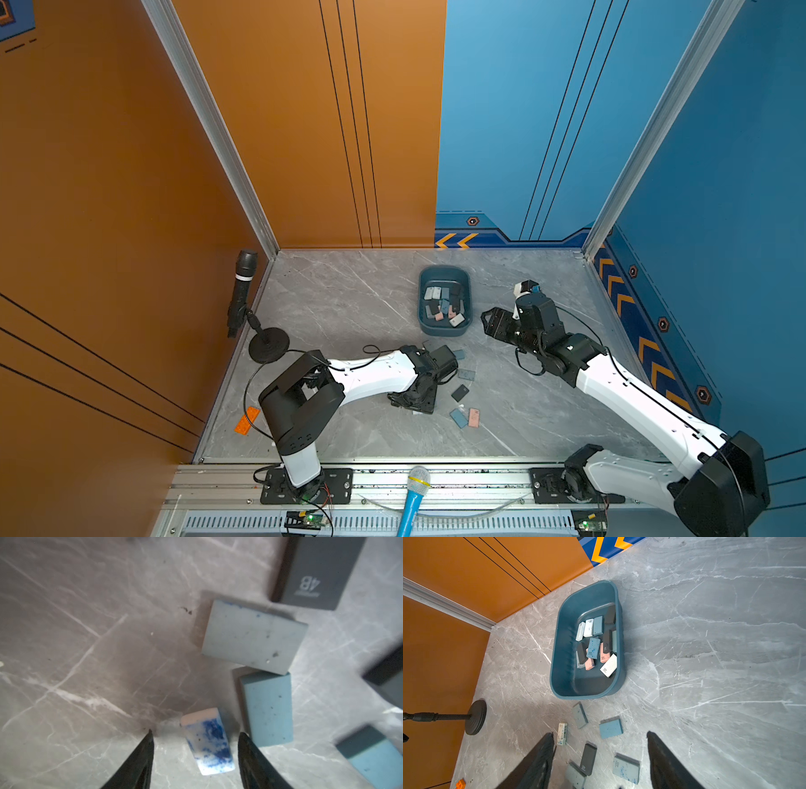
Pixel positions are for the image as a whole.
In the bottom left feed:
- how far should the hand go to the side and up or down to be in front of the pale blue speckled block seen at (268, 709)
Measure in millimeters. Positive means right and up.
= (40, 29)
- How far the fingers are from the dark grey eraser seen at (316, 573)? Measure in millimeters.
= 103
